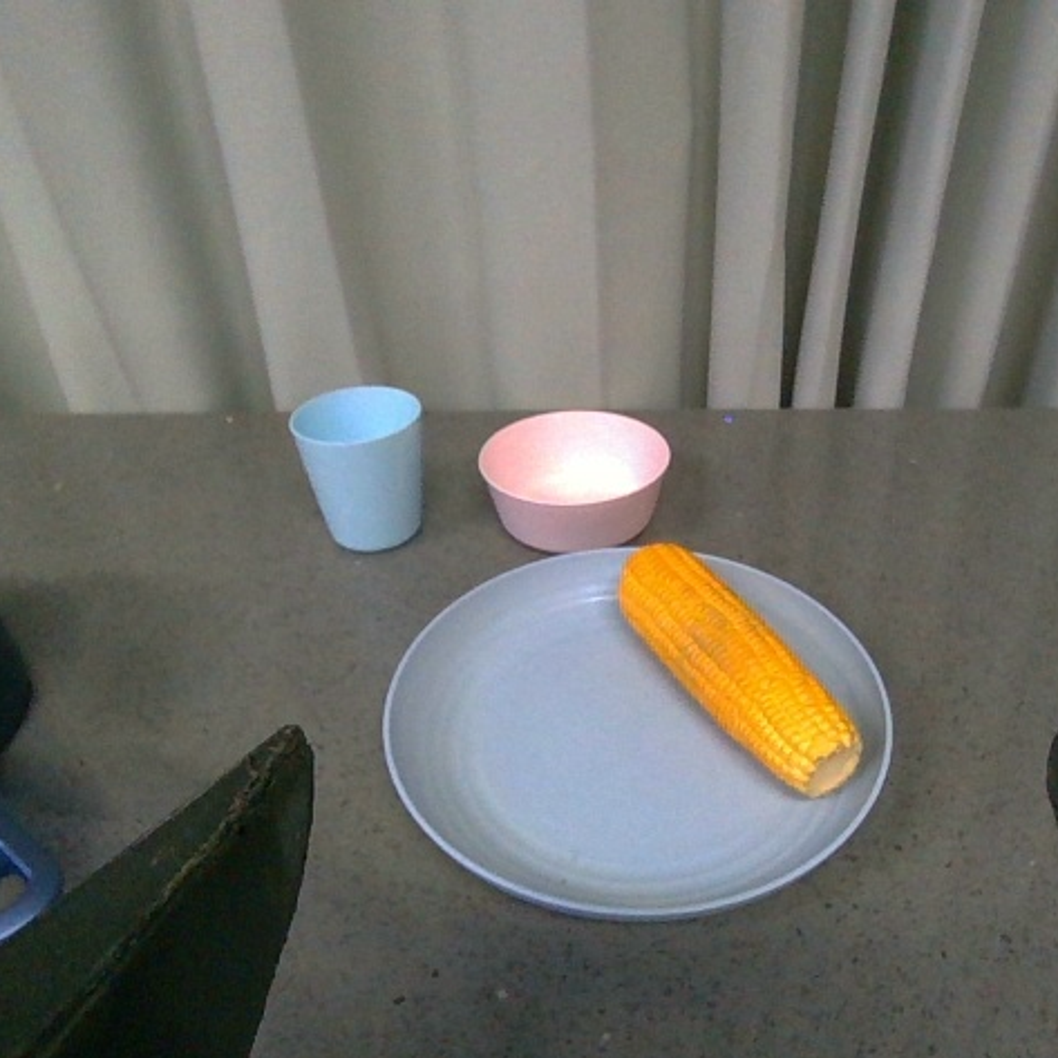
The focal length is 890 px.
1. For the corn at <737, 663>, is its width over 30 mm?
yes
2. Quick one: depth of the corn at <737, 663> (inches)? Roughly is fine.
Looking through the camera, the corn at <737, 663> is about 16 in away.
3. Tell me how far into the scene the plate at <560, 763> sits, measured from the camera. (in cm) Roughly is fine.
The plate at <560, 763> appears at a camera distance of 40 cm.
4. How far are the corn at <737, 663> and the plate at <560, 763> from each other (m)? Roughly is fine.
A string stretched from the corn at <737, 663> to the plate at <560, 763> would measure 0.09 m.
